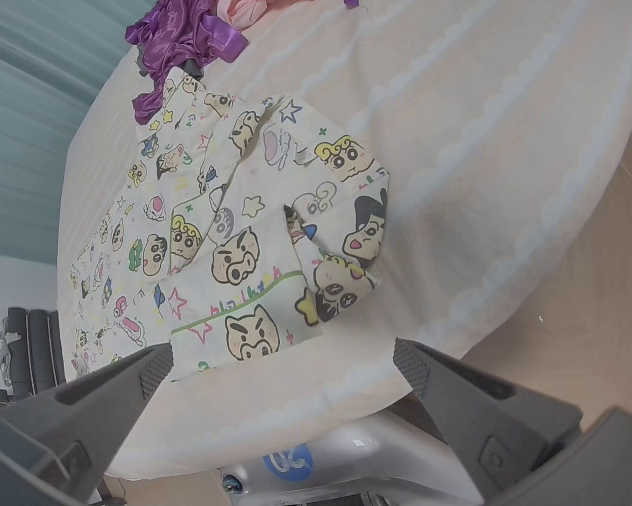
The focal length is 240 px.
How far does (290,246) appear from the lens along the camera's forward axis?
0.157 metres

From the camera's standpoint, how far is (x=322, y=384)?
0.540 feet

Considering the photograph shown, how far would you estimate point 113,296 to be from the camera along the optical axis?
11.26 inches

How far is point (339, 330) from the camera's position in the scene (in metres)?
0.165

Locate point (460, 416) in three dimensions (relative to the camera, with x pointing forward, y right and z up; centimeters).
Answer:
(5.8, 4.3, -4.8)

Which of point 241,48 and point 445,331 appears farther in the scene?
point 241,48

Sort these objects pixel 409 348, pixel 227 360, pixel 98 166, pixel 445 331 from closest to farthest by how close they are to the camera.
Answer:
pixel 409 348 < pixel 445 331 < pixel 227 360 < pixel 98 166

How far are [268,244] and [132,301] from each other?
0.238 meters

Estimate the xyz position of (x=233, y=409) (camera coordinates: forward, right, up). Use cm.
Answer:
(18.5, -6.8, -14.1)

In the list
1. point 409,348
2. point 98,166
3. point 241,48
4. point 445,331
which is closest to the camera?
point 409,348

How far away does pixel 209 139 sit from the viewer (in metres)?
0.238

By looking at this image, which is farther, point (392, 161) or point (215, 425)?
point (215, 425)

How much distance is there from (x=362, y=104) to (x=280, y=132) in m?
0.078

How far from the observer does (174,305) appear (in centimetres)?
18.8

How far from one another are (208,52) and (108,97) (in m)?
0.724

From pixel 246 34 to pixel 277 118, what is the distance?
0.230m

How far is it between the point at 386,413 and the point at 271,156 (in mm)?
235

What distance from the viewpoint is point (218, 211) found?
219 millimetres

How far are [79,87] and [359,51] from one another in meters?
1.623

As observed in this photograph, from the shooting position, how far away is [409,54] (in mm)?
169

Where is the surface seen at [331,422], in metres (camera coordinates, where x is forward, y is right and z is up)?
(0.163, 0.015, -0.128)

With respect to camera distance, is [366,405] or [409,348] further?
[366,405]

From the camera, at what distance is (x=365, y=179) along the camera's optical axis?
0.546ft
